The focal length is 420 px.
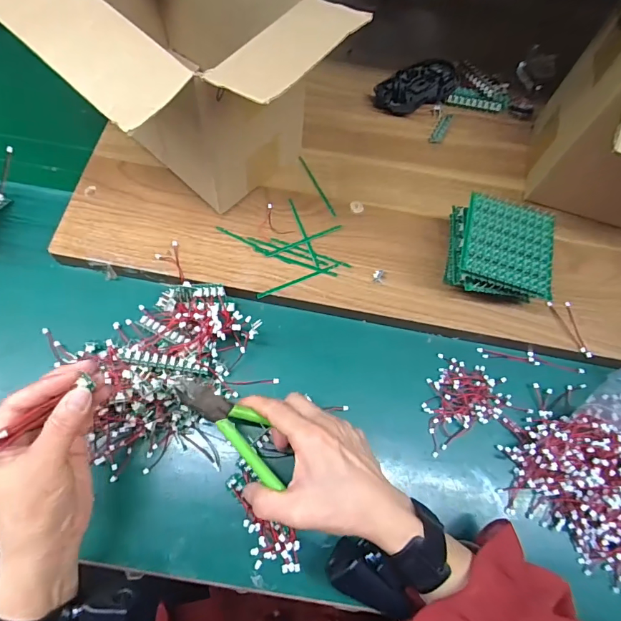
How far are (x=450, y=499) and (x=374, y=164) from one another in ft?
1.178

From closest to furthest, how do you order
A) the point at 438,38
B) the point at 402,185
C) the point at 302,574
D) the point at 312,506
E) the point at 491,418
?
the point at 312,506
the point at 302,574
the point at 491,418
the point at 402,185
the point at 438,38

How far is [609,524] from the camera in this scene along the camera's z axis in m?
0.360

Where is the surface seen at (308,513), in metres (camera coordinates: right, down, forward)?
(-0.001, 0.142, 0.295)

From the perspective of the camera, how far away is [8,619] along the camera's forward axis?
0.864 ft

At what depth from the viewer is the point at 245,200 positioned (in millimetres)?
455

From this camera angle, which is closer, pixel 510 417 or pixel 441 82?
pixel 510 417

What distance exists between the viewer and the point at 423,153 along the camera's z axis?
49.2 centimetres

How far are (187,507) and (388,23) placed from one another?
67.3 cm

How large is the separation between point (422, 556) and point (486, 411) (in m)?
0.161

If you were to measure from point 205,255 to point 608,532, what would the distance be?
441 mm

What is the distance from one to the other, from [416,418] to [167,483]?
238mm

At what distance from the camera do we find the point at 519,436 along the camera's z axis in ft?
1.306

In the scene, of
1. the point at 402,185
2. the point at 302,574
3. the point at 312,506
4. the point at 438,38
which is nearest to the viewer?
the point at 312,506

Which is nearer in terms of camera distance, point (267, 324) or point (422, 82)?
point (267, 324)

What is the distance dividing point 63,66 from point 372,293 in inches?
12.20

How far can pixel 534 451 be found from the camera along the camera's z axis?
0.380 m

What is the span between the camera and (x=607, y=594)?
36.2 centimetres

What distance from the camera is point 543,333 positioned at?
41.8 centimetres

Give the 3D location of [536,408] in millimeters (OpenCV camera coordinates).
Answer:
(223, 96, 416)

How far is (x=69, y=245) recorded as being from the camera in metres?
0.423

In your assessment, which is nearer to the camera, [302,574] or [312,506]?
[312,506]

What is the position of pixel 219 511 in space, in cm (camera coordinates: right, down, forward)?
(-8.0, 17.7, 37.3)
